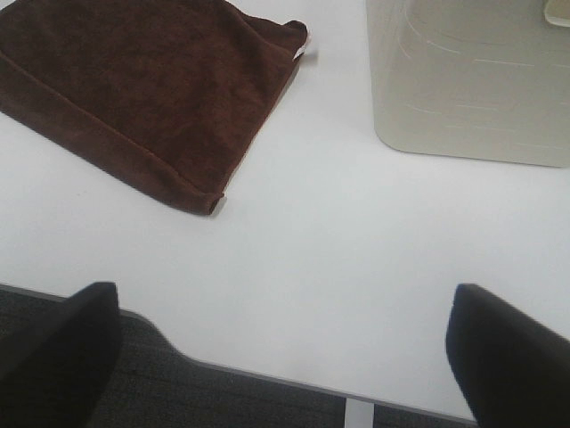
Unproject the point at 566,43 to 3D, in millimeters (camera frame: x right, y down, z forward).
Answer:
(188, -104, 300)

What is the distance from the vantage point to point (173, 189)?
381mm

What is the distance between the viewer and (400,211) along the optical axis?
397 millimetres

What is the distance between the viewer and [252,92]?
0.449 metres

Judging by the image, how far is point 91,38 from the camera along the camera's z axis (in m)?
0.465

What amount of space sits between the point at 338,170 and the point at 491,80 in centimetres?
14.5

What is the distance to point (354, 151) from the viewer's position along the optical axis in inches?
16.99

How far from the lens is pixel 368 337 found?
0.332 meters

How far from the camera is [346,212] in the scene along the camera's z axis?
1.286 feet

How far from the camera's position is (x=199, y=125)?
1.383 feet

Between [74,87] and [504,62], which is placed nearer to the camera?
[504,62]

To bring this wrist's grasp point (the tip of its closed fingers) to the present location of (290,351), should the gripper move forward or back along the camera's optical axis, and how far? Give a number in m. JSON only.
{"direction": "forward", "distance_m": 0.201}

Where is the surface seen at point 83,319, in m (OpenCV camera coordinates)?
(-0.044, 0.026, 0.098)

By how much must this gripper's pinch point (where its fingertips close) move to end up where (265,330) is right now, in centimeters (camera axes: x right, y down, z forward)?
(-1.4, 6.5, 20.7)

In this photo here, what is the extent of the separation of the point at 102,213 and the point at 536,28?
1.133 feet

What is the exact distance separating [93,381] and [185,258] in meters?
0.252

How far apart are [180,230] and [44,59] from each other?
235mm

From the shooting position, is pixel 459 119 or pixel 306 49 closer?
pixel 459 119

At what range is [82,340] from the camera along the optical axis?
0.323 ft

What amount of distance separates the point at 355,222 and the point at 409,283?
0.067m

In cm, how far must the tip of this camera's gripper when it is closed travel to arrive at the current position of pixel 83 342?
4.9

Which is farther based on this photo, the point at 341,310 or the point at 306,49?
the point at 306,49

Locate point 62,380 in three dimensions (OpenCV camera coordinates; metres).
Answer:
(-0.045, 0.037, 0.091)

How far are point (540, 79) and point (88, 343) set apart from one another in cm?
34.9

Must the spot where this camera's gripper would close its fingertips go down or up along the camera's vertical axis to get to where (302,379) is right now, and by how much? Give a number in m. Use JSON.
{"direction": "down", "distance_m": 0.094}
